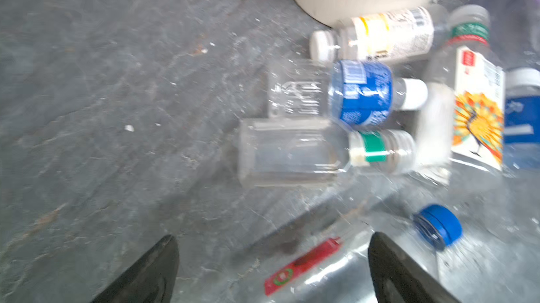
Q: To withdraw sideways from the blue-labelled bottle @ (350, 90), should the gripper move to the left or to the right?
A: left
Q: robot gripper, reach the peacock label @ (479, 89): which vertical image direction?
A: up
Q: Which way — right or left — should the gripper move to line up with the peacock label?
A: right
